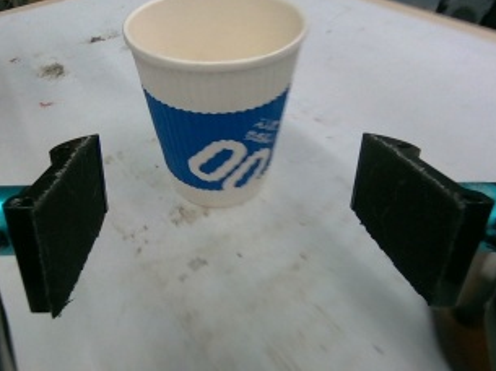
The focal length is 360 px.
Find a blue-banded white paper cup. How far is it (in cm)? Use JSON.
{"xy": [215, 38], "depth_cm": 18.4}
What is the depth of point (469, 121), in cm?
23.8
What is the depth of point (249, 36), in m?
0.177
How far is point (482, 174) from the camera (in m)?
0.202
